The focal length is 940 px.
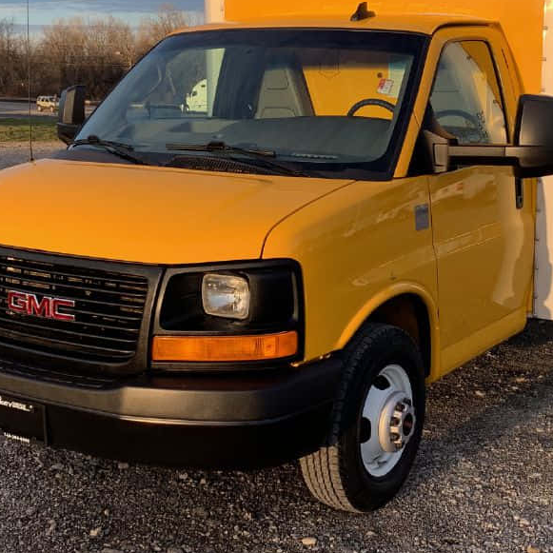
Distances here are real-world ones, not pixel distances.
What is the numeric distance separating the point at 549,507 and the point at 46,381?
2.32 m

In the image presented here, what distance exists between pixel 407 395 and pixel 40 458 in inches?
76.4

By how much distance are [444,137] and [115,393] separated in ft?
6.21

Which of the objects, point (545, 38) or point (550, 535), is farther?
point (545, 38)

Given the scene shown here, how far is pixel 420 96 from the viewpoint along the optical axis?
14.0 feet

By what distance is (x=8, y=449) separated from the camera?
5030 millimetres

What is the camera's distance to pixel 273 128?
14.6ft

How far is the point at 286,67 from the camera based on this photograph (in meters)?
4.84

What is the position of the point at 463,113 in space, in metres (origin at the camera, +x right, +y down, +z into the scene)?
(0.93, -0.81, 4.60)

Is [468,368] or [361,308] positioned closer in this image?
[361,308]

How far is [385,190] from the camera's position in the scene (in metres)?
3.95

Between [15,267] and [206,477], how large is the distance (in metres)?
1.50

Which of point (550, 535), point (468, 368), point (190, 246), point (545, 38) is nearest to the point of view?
point (190, 246)

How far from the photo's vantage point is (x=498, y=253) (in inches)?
192

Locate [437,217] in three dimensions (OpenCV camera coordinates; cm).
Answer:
(74, -27, 431)

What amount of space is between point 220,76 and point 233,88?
0.14 m

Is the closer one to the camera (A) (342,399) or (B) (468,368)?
(A) (342,399)

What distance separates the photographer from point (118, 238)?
3549mm

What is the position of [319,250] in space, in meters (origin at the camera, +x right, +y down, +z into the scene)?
(0.16, -0.10, 3.55)

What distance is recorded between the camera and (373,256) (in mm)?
3869

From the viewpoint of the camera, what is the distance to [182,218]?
3.58m

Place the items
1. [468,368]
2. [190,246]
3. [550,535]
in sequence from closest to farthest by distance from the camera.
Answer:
[190,246] → [550,535] → [468,368]

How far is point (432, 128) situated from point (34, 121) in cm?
3830
